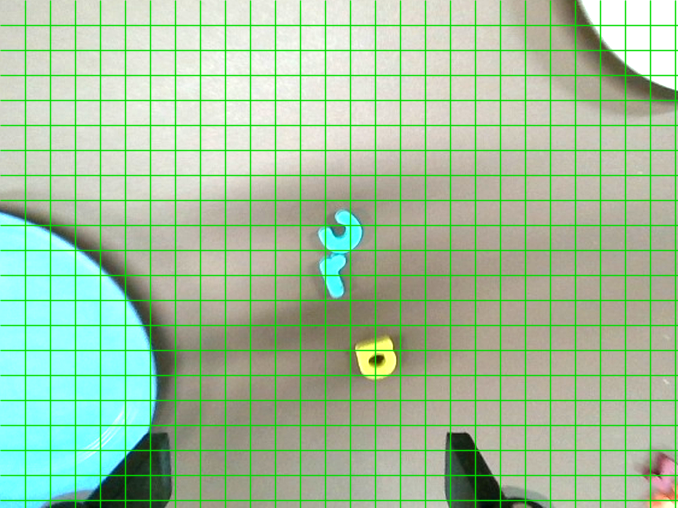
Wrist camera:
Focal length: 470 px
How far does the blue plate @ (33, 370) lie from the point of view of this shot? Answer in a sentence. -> The depth is 27.7 cm.
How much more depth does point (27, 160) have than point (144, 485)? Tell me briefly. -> About 12.6 cm.
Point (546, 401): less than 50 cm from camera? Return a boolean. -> true
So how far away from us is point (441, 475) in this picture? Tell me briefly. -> Somewhere near 33.5 cm.
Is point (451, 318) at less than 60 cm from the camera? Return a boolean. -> true
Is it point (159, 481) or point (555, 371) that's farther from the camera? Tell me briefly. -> Point (555, 371), by depth.
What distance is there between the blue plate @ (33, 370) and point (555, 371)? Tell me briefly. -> About 34.0 cm.
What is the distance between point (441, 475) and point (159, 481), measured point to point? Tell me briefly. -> Close to 25.2 cm.
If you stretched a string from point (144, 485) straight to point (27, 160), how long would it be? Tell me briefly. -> Approximately 20.7 cm.
